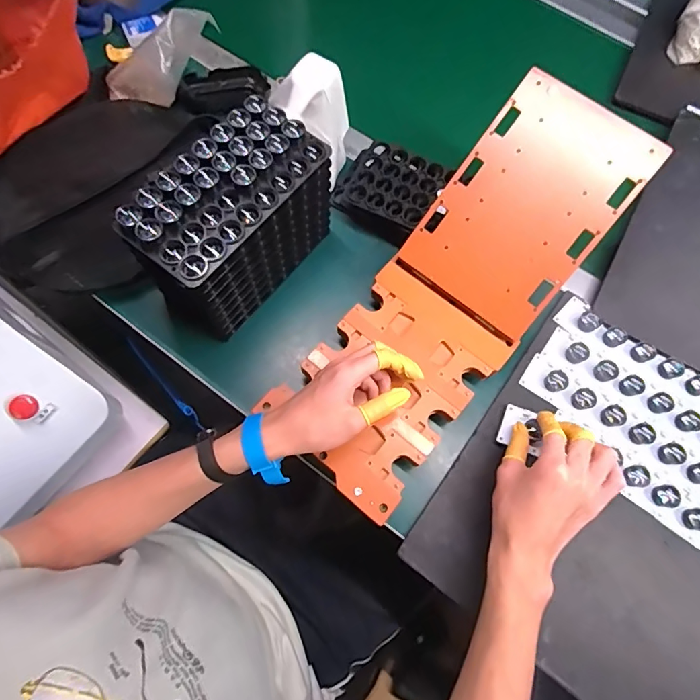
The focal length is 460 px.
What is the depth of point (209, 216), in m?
0.428
